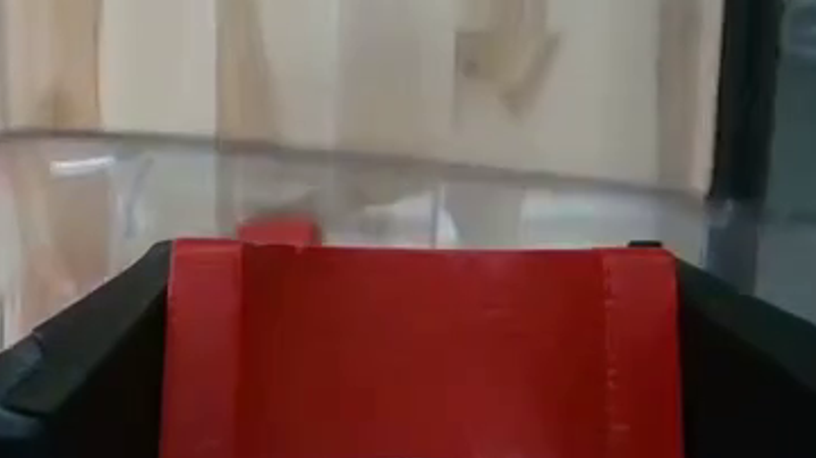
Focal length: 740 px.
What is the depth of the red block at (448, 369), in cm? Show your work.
Real size ≈ 6.2 cm
Edge pixels: (165, 366), (682, 372)
Size in the image = √((682 − 165)² + (372 − 366)²) = 517 px
Depth = focal length × real size / size in the image = 740 × 6.2 / 517 = 8.9 cm
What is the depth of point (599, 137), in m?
0.277
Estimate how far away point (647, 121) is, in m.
0.275
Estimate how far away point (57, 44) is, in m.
0.284
